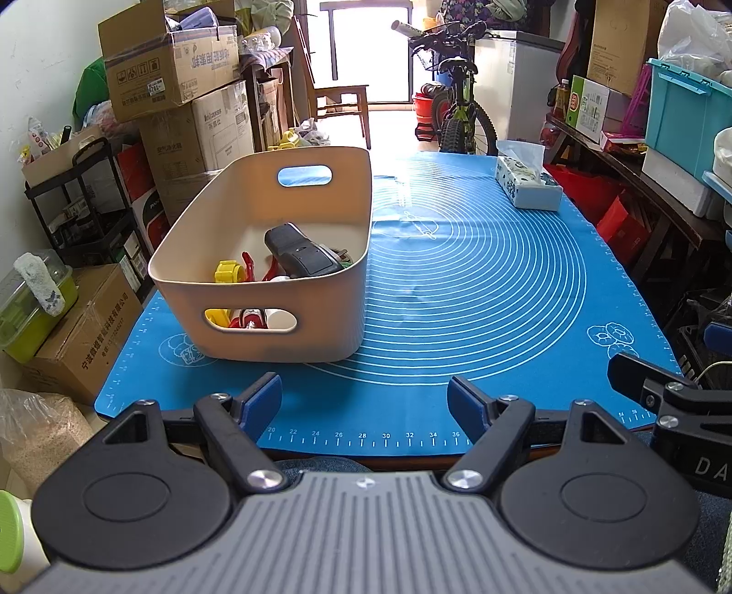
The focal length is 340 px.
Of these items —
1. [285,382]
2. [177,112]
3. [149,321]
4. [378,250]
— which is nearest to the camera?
[285,382]

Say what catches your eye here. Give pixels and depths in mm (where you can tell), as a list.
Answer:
- tissue box (529, 183): 510 mm
- black cart (96, 201)
- teal bin (686, 119)
- beige basket (320, 329): 280 mm
- bicycle (458, 110): 1056 mm
- blue mat (481, 283): 404 mm

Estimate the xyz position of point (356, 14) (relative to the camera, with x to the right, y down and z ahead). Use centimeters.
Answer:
(-8.9, -258.9, 229.8)

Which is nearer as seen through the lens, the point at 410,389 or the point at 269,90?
the point at 410,389

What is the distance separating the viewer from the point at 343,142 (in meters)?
2.17

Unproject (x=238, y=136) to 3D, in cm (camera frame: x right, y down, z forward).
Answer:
(-48.3, -61.9, 112.3)

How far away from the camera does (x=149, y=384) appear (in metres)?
0.31

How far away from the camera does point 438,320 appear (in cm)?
36.4

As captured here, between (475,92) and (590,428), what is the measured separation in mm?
2230

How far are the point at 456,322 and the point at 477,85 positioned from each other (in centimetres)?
198.3

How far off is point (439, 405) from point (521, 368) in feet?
0.31

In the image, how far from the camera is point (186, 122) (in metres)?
0.85

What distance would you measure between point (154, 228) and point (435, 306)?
1.16 meters

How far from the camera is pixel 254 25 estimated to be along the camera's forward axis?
4.518ft

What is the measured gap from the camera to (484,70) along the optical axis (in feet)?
5.09

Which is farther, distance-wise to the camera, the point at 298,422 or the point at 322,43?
the point at 322,43

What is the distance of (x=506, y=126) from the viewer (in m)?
1.43

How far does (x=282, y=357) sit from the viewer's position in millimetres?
312
